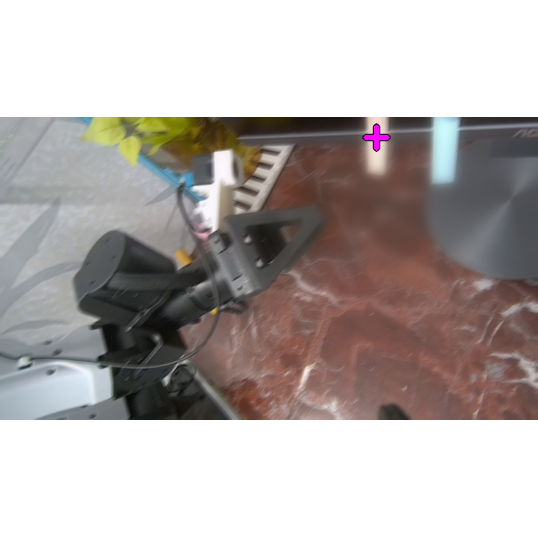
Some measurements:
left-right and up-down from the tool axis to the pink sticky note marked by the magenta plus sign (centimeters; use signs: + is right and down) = 8, -8
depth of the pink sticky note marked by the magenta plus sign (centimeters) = 25
